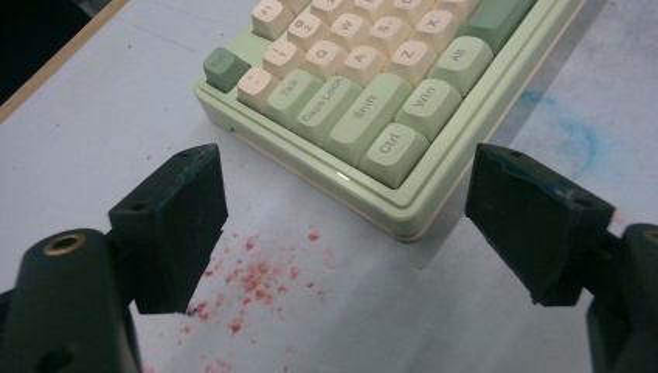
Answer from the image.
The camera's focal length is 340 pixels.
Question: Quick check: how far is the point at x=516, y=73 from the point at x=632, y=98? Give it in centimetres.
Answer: about 4.6 centimetres

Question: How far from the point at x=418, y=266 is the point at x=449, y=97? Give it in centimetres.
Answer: about 6.5 centimetres

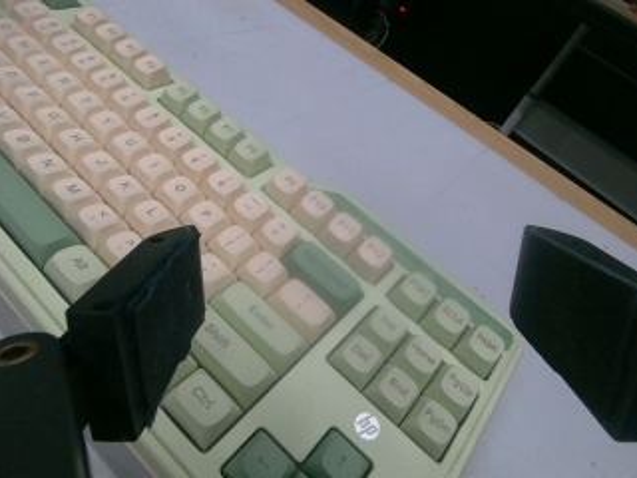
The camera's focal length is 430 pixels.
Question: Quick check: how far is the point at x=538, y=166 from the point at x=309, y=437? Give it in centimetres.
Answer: about 40.1 centimetres

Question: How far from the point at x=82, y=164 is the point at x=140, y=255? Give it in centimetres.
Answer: about 13.9 centimetres

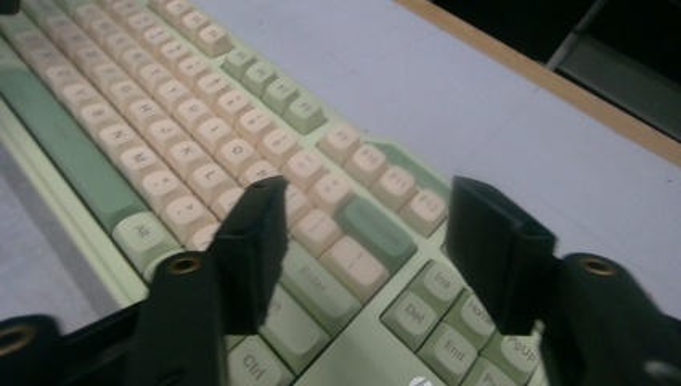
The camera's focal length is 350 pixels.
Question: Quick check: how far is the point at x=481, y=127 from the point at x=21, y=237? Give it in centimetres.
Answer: about 29.6 centimetres

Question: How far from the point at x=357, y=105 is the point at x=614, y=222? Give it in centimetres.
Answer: about 20.2 centimetres

